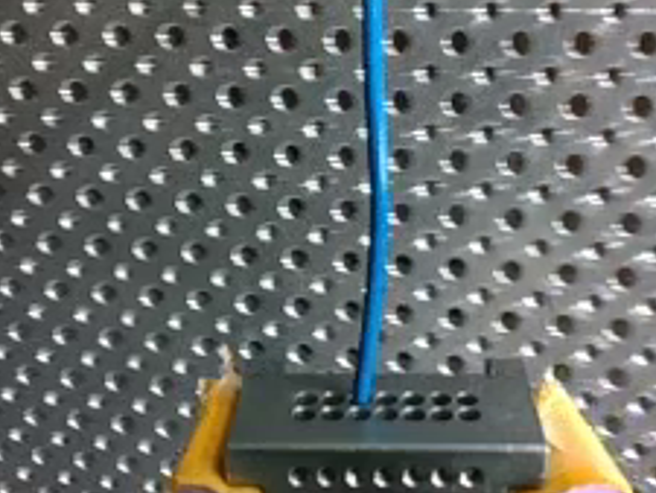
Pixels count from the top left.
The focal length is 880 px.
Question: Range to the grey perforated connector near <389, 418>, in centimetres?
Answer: 12.6cm.

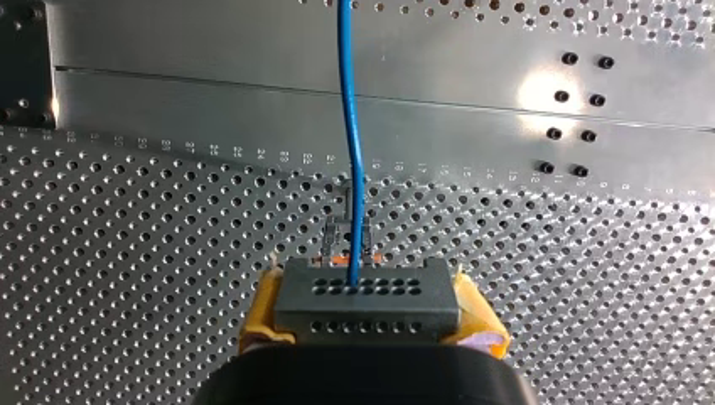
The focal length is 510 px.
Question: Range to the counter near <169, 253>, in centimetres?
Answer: 46.2cm.

